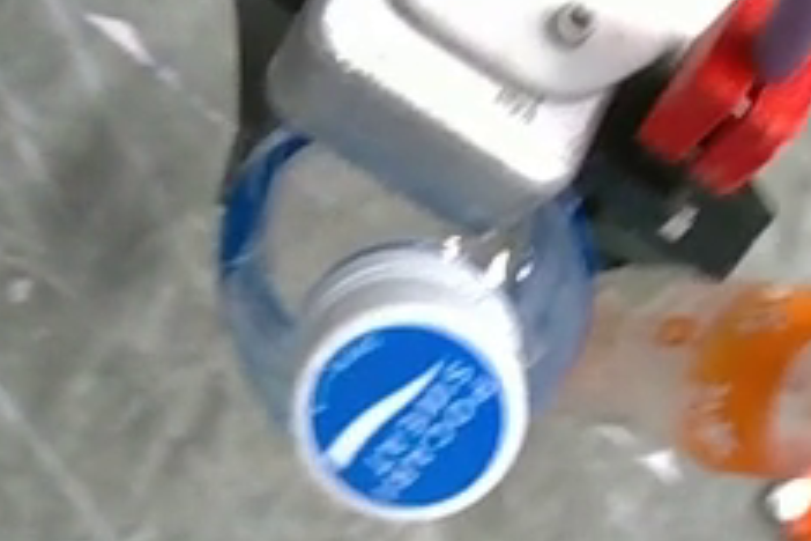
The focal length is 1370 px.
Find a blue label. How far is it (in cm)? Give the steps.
Position in the image: (403, 407)
Edge pixels: (310, 417), (507, 417)
Apparent size = 507 - 310 = 197 px
Actual size ~ 2.5 cm
Depth = focal length * actual size / apparent size = 1370 * 2.5 / 197 = 17.4 cm
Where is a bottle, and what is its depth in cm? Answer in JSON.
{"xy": [764, 379], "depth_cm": 37.7}
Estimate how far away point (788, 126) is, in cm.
16.4
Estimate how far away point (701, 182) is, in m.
0.18
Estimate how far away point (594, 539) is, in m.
0.60
